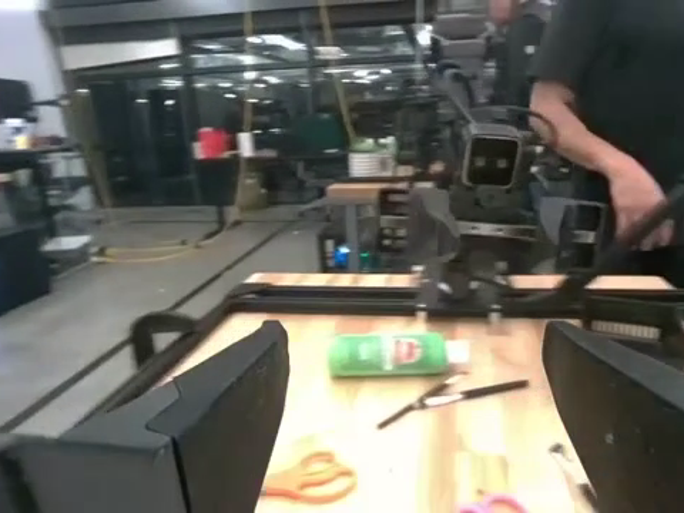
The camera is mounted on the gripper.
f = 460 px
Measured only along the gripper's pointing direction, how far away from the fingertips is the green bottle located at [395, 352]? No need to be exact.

0.36 m.

